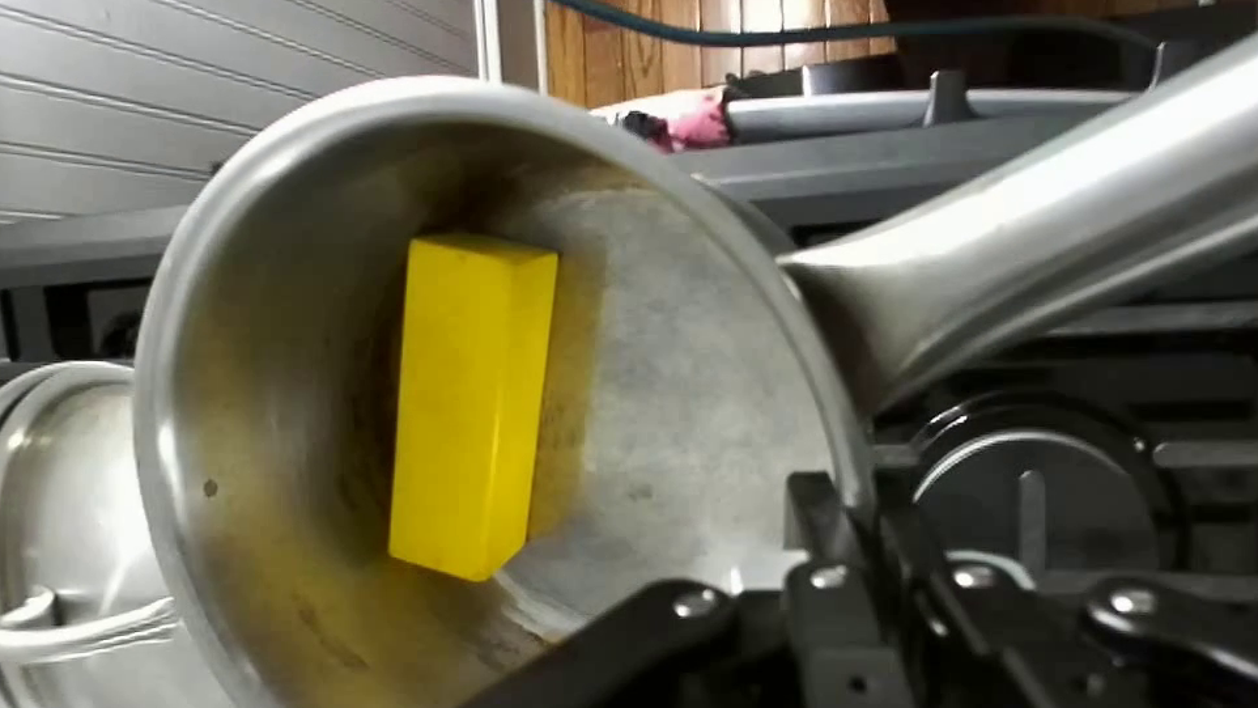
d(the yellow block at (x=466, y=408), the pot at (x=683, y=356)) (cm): 5.1
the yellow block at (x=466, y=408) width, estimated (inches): 1.3
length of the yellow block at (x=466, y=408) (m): 0.081
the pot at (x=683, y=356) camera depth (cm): 21.6
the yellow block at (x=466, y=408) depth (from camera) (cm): 21.8
